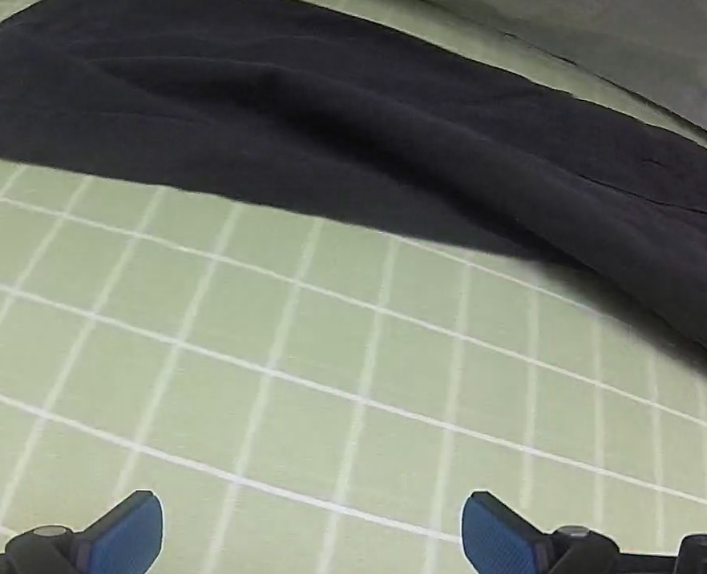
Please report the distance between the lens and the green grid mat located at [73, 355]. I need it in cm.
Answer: 20.9 centimeters, roughly.
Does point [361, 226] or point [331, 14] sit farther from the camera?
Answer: Point [331, 14] is further away.
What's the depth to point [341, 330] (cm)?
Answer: It's about 24.8 centimeters away.
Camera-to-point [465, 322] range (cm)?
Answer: Approximately 26.8 centimeters.
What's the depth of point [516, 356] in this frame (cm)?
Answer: Looks like 26.3 centimeters.
